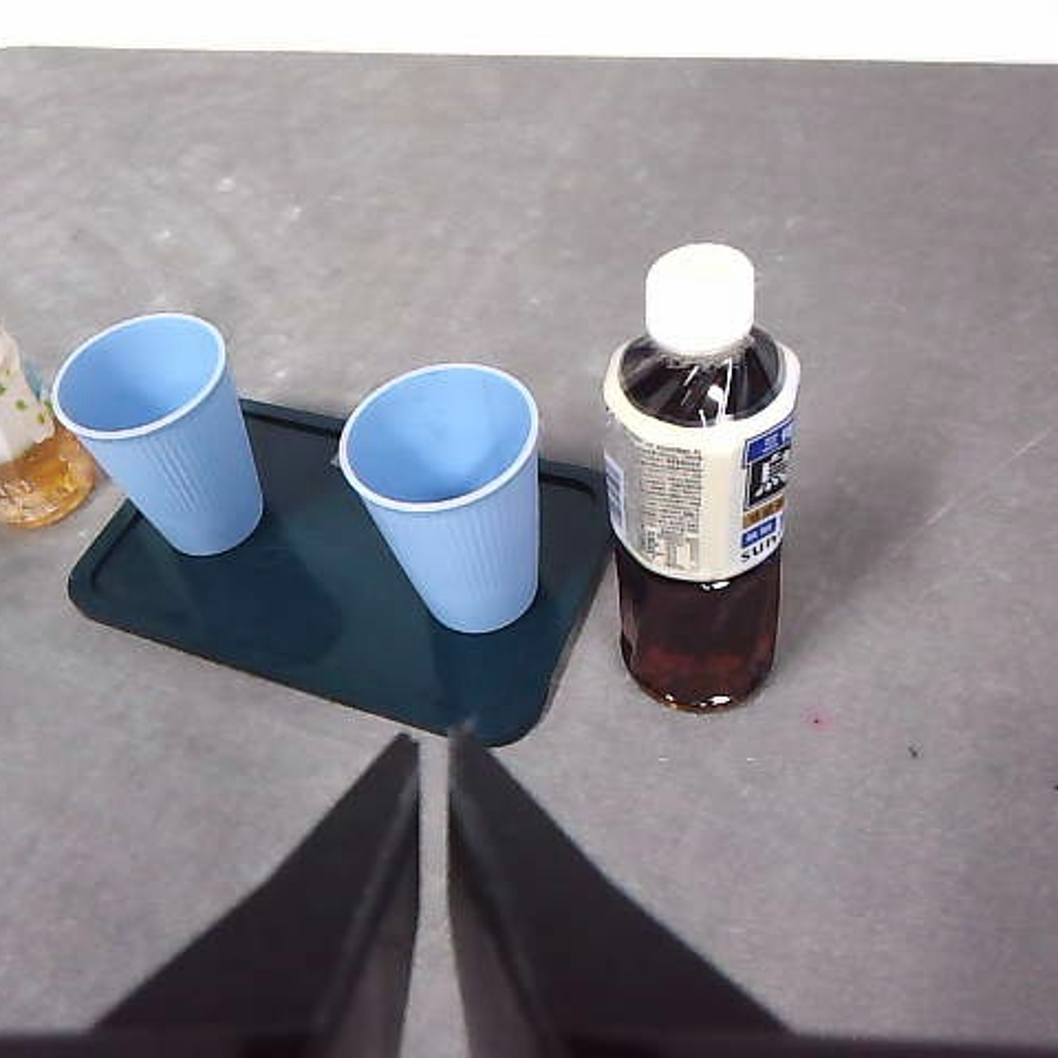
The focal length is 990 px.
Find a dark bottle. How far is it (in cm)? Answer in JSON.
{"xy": [699, 488], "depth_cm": 31.5}
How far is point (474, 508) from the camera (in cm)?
38.4
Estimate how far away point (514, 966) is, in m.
0.08
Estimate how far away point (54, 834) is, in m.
0.45
